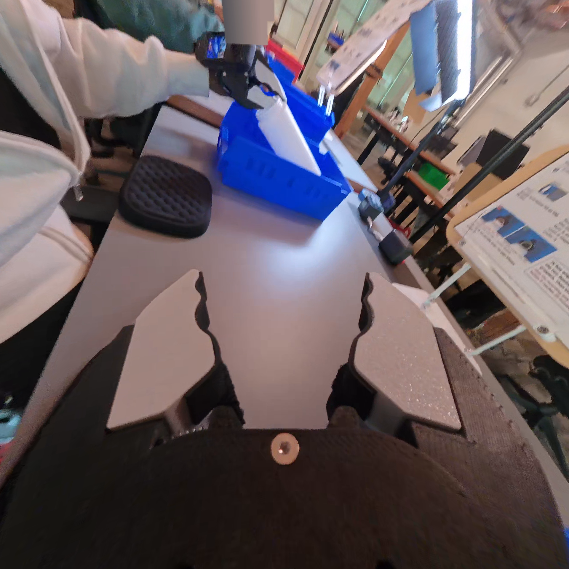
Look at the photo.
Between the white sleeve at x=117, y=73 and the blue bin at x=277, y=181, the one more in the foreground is the white sleeve.
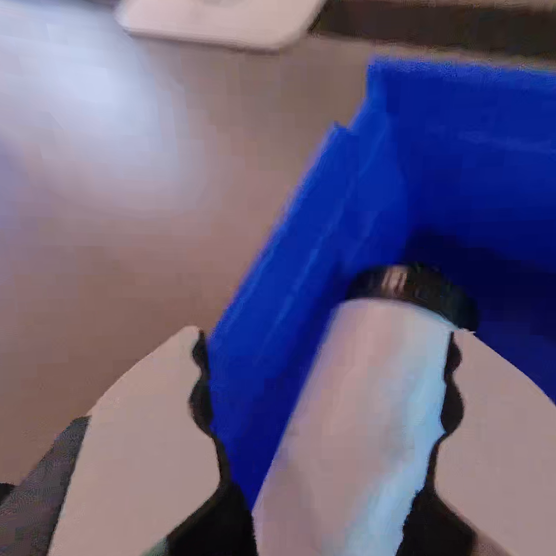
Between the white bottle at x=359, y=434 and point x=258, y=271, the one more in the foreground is the white bottle at x=359, y=434.
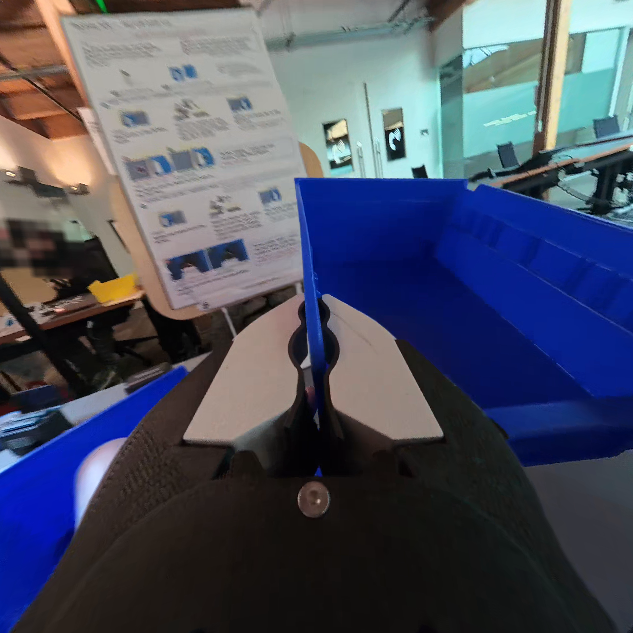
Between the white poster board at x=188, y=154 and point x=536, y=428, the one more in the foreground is point x=536, y=428.
